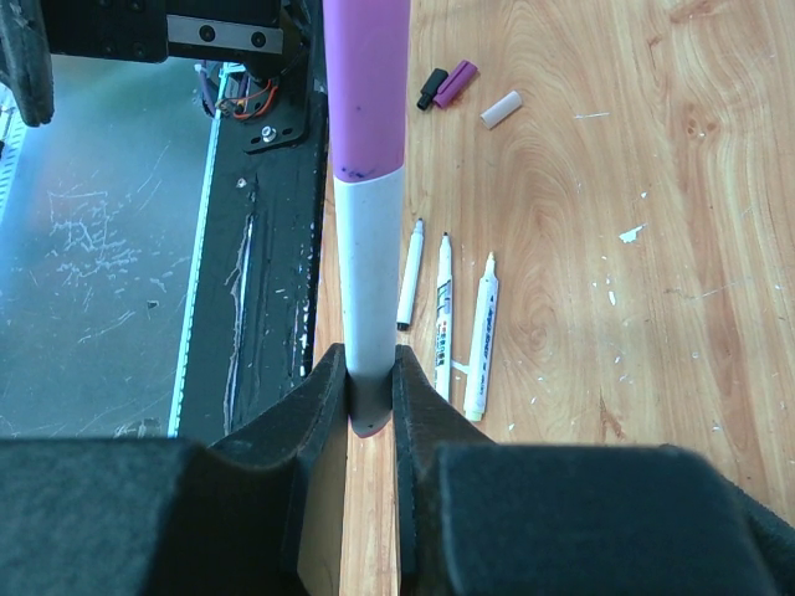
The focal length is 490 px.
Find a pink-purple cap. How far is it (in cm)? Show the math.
Pixel: (465, 71)
Opposite edges: (437, 104), (471, 64)
Size in pixels = √((471 − 437)² + (104 − 64)²) = 52 px
Real size ≈ 4.0 cm
Depth = focal length × real size ÷ size in pixels = 490 × 4.0 ÷ 52 = 37.7 cm
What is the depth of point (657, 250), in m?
0.29
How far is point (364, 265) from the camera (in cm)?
9.6
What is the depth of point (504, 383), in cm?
30.7
